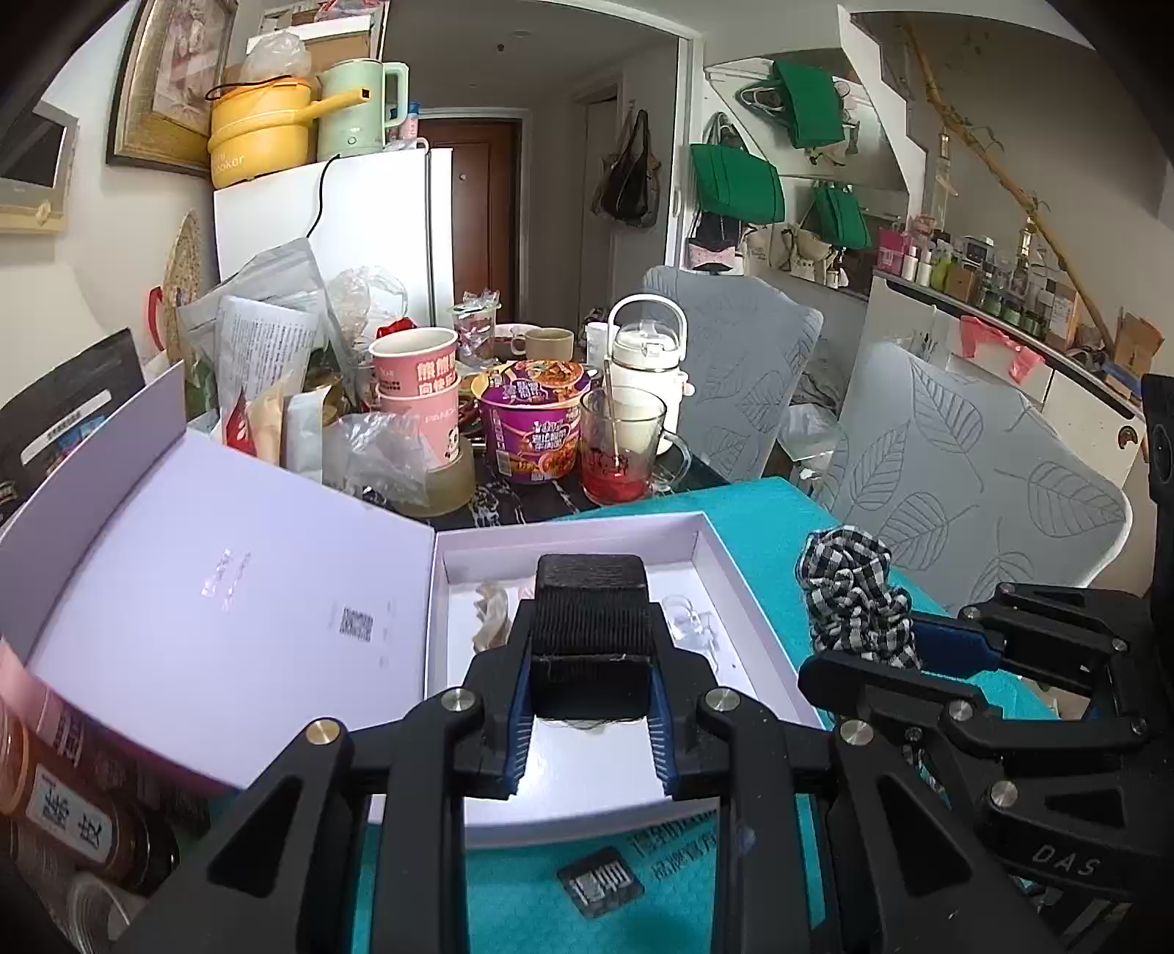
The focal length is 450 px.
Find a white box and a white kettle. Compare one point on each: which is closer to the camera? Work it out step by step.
White box: at (238, 594), depth ~ 17.9 cm
White kettle: at (646, 352), depth ~ 45.6 cm
Depths: 17.9 < 45.6
Closer to the camera: white box
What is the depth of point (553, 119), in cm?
235.7
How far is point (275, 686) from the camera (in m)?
0.160
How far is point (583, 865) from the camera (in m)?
0.182
